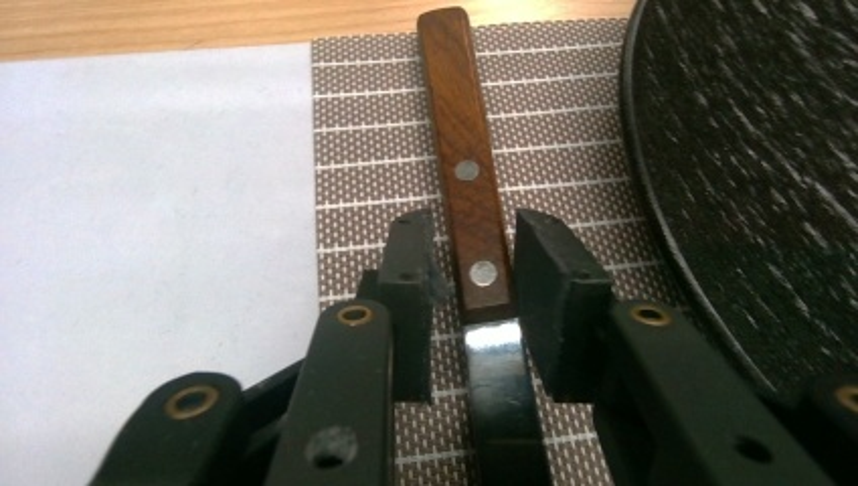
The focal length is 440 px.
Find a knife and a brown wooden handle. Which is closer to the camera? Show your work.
Knife: at (502, 399), depth ≈ 8.4 cm
Brown wooden handle: at (460, 126), depth ≈ 10.7 cm
Comparison: 8.4 < 10.7
Closer: knife
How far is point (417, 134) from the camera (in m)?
0.128
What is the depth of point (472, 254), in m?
0.094
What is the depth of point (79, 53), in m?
0.168
